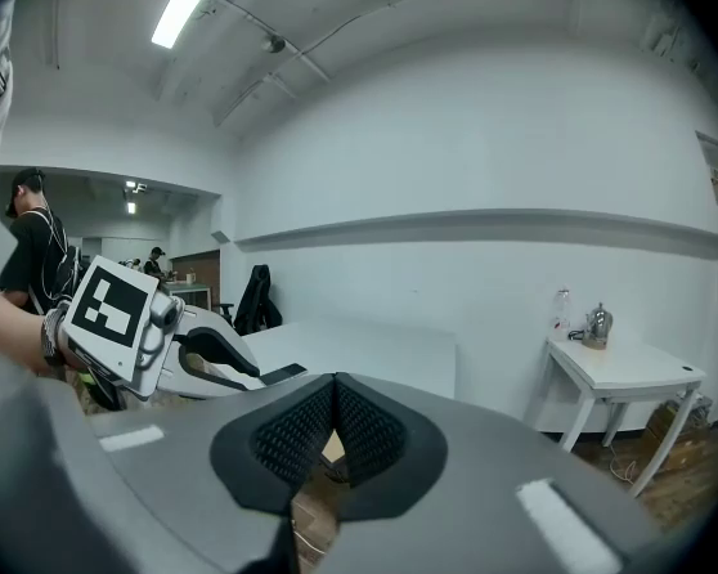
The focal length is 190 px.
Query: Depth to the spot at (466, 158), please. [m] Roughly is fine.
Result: Depth: 0.92 m.
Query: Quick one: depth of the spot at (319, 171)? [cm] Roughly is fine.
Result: 144 cm, roughly.
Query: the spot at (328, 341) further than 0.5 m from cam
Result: yes
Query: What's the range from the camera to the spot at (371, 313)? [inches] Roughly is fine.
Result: 57 in from the camera.
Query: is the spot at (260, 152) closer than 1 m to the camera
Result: no
